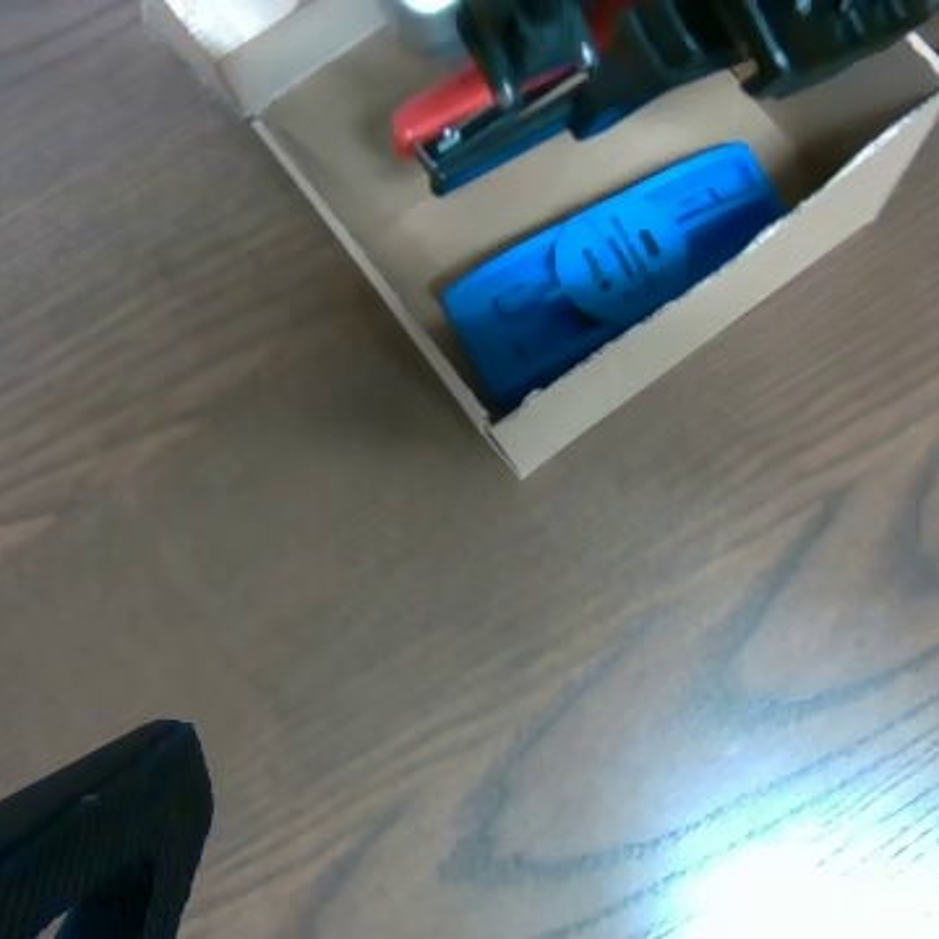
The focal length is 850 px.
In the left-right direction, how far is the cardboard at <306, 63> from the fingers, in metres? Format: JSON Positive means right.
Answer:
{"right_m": -0.131}
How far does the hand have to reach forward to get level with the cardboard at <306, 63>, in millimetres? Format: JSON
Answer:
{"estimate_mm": 364}
